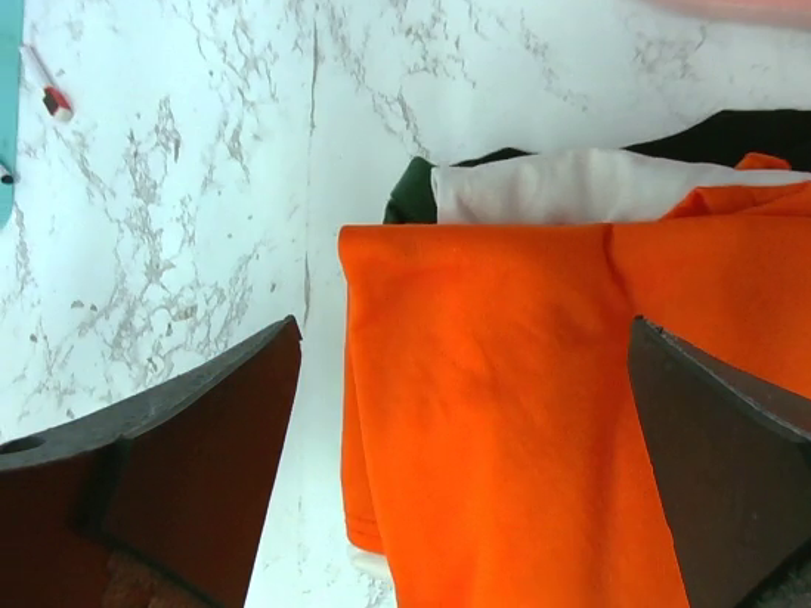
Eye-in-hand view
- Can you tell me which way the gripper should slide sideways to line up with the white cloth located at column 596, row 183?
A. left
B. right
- B
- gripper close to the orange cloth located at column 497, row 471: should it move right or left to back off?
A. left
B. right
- A
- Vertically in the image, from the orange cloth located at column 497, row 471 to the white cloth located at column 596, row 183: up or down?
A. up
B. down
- A
